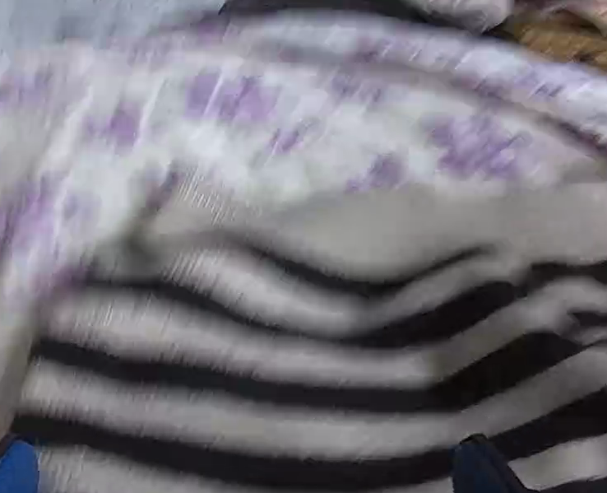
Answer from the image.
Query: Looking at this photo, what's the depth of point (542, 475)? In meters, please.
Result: 0.123m from the camera.
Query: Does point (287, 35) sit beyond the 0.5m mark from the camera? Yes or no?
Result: No
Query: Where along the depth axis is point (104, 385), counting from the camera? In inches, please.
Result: About 4.8in from the camera.
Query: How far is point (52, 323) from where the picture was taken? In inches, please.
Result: Close to 5.5in.
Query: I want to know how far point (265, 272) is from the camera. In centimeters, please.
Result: 17.6cm.
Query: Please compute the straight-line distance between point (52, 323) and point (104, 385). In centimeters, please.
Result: About 3.3cm.
